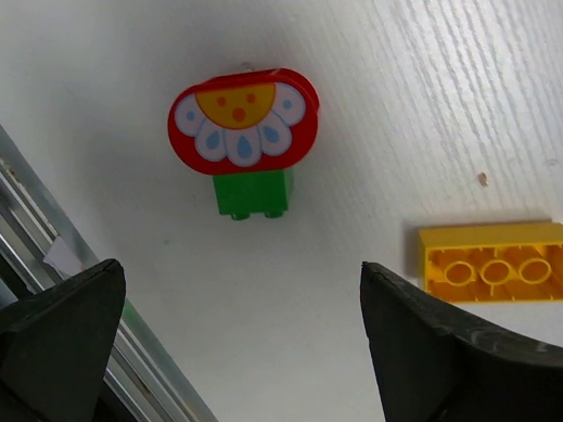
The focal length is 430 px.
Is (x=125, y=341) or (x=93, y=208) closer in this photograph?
(x=93, y=208)

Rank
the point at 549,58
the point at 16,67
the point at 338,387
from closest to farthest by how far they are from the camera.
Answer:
1. the point at 549,58
2. the point at 16,67
3. the point at 338,387

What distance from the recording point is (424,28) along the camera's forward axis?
183 mm

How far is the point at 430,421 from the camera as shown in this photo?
3.52 inches

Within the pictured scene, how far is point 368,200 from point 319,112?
1.97 inches

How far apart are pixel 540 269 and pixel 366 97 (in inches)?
4.41

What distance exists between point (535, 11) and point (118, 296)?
0.637 ft

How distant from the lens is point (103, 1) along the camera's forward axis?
7.52 inches

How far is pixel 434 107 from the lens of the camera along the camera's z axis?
19.5 cm

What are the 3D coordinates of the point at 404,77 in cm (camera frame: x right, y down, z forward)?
(5.4, -5.8, 19.1)

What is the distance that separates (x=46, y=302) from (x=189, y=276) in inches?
5.77

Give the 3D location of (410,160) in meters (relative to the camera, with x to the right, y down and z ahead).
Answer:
(0.061, -0.024, 0.205)

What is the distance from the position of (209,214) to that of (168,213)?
2.3 cm

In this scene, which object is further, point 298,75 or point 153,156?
point 153,156

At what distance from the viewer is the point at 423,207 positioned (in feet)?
0.700

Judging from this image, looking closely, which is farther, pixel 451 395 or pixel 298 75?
pixel 298 75

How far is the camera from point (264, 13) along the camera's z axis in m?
0.187

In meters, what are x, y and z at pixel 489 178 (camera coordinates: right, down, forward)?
(0.097, -0.015, 0.204)

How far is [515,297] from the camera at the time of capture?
20.3 centimetres

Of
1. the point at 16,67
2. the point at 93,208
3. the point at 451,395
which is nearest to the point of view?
the point at 451,395

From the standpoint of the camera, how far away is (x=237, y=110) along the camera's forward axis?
0.172m

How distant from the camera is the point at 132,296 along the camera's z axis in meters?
0.255

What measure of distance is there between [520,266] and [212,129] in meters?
0.151
